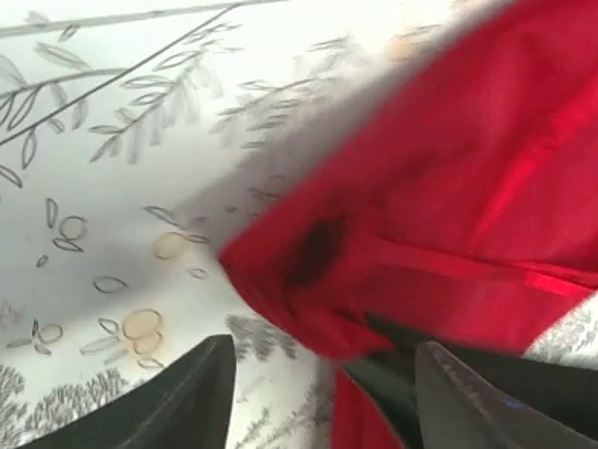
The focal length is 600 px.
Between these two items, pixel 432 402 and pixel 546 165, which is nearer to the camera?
pixel 432 402

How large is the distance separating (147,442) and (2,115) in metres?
0.069

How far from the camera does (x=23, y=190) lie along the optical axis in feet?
0.410

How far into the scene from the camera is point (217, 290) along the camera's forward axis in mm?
174

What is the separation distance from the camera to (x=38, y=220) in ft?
0.426

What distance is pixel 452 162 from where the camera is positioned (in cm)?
20.8

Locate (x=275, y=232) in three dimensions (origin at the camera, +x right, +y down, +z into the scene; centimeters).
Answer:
(-0.7, 0.3, 17.1)

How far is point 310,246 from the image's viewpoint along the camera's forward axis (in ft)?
0.596

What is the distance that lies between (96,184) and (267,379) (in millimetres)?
105

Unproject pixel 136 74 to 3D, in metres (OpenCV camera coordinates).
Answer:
(-0.034, -0.031, 0.129)

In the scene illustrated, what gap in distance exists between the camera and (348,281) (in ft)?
0.631

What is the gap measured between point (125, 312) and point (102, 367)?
0.057 feet

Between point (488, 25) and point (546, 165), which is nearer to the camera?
point (488, 25)

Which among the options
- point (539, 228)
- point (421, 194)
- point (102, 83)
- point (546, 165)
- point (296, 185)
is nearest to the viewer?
point (102, 83)

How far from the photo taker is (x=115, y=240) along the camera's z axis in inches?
5.68

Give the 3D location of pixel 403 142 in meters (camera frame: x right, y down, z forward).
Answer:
(0.032, -0.025, 0.184)

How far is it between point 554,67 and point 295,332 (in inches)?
5.31

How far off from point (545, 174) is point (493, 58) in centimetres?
9.1

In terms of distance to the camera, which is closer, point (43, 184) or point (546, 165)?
point (43, 184)

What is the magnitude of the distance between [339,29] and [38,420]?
12.8 cm

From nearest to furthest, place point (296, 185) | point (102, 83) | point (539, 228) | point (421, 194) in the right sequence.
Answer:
point (102, 83) → point (296, 185) → point (421, 194) → point (539, 228)

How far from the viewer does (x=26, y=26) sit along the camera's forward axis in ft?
0.369

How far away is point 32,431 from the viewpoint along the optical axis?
15.5cm
